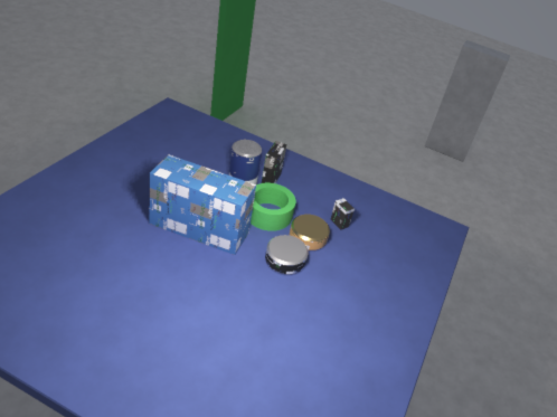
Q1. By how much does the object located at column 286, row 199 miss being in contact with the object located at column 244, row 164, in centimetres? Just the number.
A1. 1.6

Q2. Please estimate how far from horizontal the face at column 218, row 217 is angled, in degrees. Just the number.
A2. 90

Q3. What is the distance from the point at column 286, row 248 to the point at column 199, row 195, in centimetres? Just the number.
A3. 20.6

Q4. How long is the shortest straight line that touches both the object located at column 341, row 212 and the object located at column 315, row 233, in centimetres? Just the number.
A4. 4.1

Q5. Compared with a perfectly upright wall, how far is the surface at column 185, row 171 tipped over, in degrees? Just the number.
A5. 90

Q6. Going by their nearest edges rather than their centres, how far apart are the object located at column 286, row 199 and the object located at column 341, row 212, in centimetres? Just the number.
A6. 8.9

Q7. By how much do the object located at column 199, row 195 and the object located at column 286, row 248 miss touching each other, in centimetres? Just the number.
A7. 5.5

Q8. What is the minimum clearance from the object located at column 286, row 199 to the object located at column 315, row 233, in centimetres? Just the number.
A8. 1.2

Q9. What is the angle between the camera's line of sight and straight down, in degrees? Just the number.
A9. 50

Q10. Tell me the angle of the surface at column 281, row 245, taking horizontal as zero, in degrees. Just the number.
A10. 0

